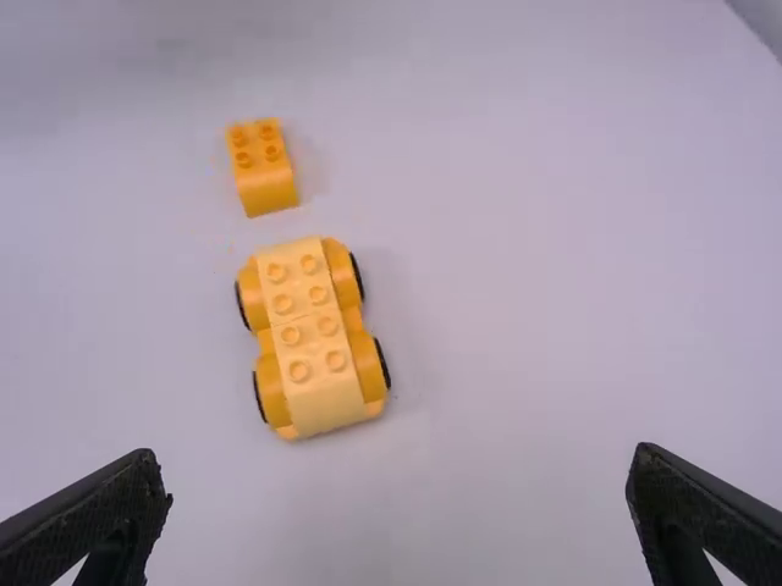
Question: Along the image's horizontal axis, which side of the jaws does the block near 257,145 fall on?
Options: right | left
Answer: left

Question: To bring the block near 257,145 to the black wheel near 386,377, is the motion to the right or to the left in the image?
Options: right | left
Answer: right

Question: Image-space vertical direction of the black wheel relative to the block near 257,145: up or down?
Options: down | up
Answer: down

